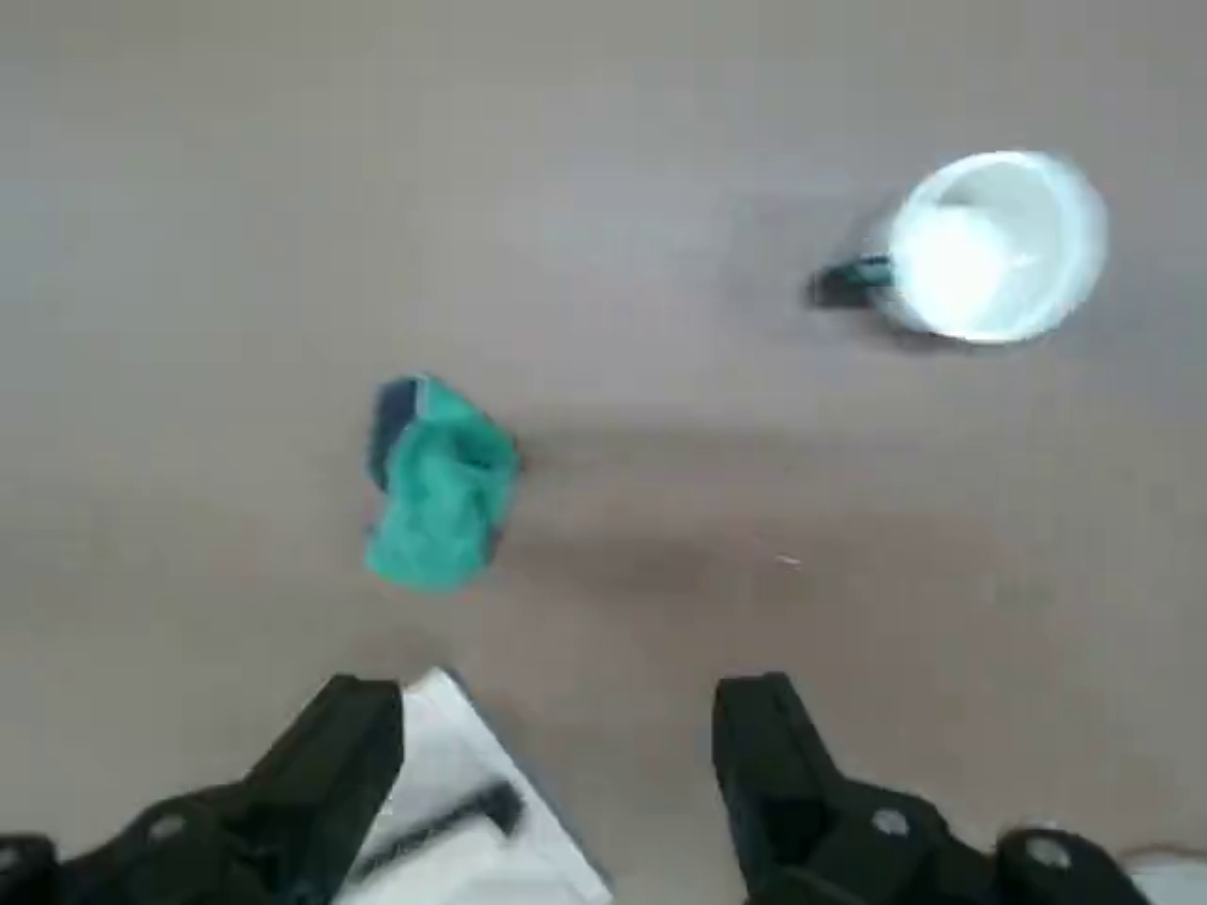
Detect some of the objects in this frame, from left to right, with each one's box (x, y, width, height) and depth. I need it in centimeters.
- green cloth: [366, 377, 155, 213], 45.7 cm
- white mug: [834, 151, 273, 194], 43.5 cm

